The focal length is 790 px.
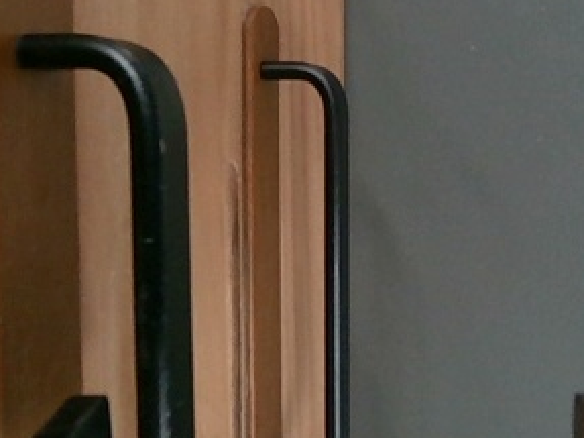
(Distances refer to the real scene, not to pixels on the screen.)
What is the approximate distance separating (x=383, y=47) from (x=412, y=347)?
0.536 feet

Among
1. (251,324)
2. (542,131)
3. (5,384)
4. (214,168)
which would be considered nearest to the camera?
(5,384)

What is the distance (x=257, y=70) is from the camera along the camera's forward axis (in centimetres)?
29.6

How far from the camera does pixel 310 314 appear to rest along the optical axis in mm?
360

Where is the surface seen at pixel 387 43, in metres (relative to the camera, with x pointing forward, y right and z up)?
(0.413, 0.051, 0.094)

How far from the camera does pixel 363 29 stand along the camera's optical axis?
0.416 metres

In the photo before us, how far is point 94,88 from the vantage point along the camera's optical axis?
0.606 feet

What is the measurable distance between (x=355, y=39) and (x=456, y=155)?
0.084 m

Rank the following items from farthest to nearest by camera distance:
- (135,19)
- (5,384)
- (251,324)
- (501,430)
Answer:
(501,430) → (251,324) → (135,19) → (5,384)

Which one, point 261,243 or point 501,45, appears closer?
point 261,243

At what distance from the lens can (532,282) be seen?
405 mm

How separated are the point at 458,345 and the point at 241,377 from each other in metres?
0.166

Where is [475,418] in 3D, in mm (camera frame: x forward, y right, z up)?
(426, 99, -107)

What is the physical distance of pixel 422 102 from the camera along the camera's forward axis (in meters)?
0.411

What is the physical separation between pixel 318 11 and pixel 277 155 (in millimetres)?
95

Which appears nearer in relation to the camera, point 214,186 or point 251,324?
point 214,186

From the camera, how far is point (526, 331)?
1.346 feet

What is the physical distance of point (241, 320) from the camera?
0.963ft

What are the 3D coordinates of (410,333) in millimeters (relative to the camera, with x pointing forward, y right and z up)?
(432, 65, -62)

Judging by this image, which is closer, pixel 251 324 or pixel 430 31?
pixel 251 324

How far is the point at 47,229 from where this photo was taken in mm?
170

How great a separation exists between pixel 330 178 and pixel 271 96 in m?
0.042

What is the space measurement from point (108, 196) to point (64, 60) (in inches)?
1.85
